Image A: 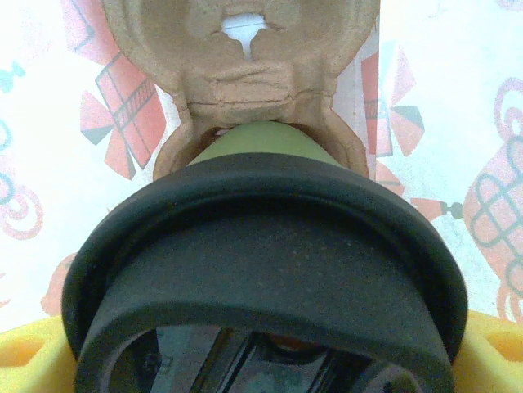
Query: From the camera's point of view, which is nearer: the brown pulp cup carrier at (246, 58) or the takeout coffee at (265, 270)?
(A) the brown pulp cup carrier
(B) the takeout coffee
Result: B
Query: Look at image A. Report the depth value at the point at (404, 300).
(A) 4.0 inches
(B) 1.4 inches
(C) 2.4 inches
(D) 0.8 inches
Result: C
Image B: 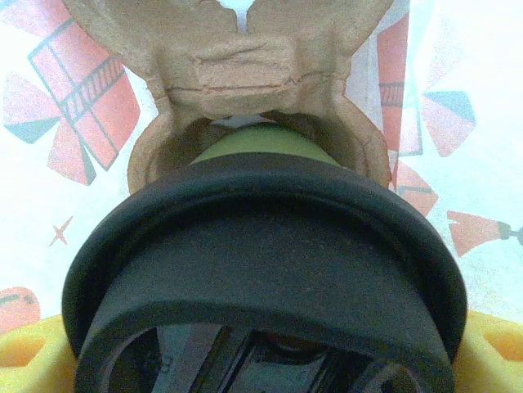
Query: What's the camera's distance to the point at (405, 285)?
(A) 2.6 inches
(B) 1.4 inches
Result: A
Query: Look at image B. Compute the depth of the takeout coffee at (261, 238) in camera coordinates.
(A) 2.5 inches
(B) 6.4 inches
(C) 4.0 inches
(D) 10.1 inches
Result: A
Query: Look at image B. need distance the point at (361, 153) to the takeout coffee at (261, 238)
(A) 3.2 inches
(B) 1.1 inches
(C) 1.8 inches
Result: A
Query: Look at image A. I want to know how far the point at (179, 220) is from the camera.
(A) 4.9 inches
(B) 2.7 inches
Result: B
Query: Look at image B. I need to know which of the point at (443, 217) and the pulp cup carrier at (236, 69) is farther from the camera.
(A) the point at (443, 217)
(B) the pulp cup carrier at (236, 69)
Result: A
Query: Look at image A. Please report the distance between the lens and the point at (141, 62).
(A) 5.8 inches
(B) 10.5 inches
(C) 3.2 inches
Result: A
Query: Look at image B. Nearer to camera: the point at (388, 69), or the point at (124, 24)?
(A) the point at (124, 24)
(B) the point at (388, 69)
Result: A
